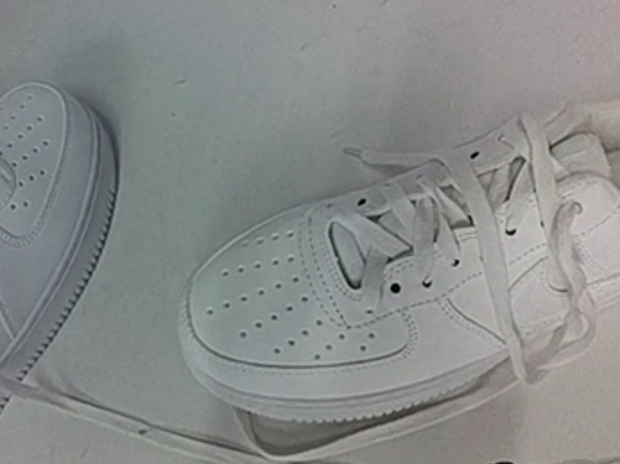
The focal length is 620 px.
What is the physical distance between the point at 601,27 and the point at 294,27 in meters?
0.21

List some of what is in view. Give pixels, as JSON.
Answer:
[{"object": "long loose lace", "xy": [244, 455]}]

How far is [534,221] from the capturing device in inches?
8.88

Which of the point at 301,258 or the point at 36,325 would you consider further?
the point at 36,325

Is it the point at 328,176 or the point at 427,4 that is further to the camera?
the point at 427,4

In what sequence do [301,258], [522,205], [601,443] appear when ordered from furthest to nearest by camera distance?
[601,443] → [301,258] → [522,205]

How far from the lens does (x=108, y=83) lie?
0.38m

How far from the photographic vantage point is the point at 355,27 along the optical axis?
1.261 feet

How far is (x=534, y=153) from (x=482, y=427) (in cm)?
14.3

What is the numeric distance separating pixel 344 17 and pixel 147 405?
268 mm

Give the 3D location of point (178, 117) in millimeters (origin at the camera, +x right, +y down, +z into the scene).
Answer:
(-80, -70, 366)

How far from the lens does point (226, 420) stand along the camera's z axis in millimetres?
299

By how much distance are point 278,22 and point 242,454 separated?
0.873 ft

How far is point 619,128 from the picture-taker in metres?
0.26

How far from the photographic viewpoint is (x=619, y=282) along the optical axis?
0.806 feet

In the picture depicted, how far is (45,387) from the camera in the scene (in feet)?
1.00

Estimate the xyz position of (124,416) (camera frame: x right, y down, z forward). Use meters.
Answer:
(-0.094, 0.097, 0.300)

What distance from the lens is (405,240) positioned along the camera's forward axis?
0.25 metres
